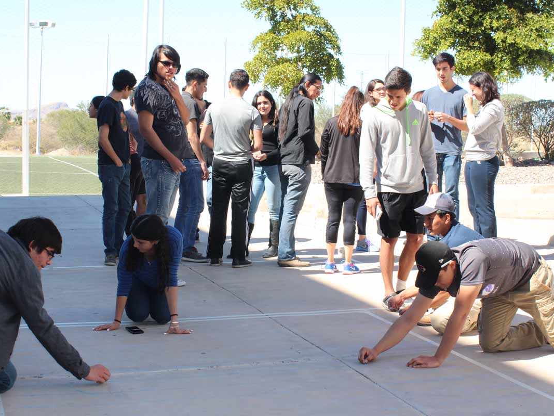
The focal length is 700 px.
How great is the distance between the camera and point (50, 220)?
11.2 ft

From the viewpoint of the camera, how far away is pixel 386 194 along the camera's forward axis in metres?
5.70

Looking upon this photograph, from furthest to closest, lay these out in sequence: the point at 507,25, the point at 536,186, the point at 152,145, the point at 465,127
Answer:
the point at 507,25, the point at 536,186, the point at 465,127, the point at 152,145

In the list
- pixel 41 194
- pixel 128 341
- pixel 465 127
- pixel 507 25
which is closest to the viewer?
pixel 128 341

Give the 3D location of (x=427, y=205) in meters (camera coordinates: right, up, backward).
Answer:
(1.00, 0.02, -4.62)

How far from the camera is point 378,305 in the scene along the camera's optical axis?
5752mm

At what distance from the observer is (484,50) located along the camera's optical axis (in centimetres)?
2061

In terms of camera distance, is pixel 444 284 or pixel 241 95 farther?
pixel 241 95

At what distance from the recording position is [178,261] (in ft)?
15.8

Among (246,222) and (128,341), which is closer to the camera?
(128,341)

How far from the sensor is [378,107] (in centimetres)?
569

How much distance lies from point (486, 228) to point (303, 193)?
1929 millimetres

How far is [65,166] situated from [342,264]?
3198 centimetres

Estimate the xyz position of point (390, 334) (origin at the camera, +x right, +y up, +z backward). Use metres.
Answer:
(0.68, -0.76, -4.18)

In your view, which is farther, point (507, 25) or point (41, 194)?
point (41, 194)

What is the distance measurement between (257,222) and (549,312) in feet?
21.7

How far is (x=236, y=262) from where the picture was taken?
7099 millimetres

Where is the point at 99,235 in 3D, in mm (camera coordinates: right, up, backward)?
(-2302, -354, -9084)

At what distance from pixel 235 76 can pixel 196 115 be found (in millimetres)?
838

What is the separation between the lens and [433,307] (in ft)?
15.8

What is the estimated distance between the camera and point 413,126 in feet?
18.7

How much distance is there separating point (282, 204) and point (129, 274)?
340 cm

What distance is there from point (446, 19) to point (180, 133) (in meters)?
15.9
